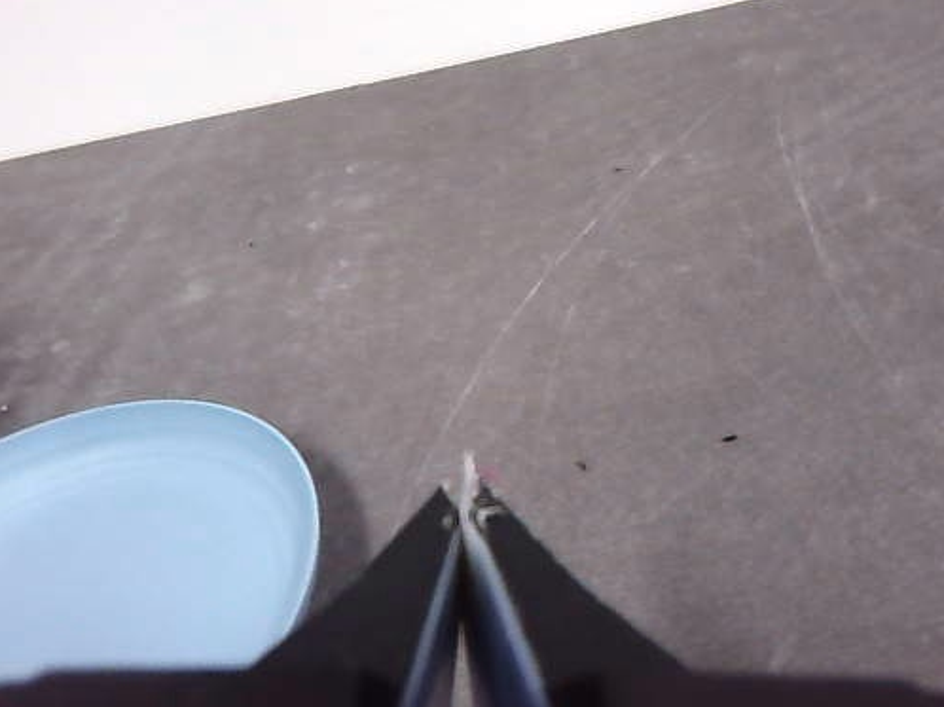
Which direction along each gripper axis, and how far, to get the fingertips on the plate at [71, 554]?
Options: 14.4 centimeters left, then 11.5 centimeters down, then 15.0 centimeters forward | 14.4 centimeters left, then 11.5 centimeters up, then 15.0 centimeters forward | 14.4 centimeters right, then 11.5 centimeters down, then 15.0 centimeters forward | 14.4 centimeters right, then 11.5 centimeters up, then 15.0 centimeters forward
14.4 centimeters left, then 11.5 centimeters down, then 15.0 centimeters forward

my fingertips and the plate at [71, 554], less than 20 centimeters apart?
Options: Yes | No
No

